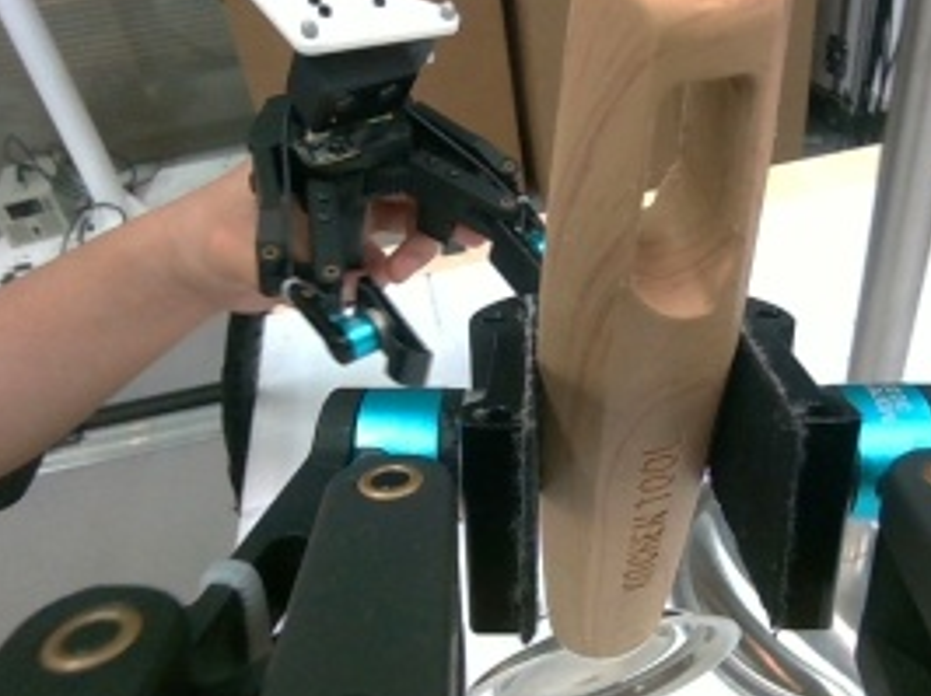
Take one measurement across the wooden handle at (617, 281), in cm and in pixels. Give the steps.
Physical span ~ 2.2 cm
Edge pixels: (543, 272), (744, 298)
Span in pixels = sqrt((744 - 543)**2 + (298 - 272)**2) = 203 px
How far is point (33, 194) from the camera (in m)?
1.979
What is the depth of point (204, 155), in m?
2.540
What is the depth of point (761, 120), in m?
0.075
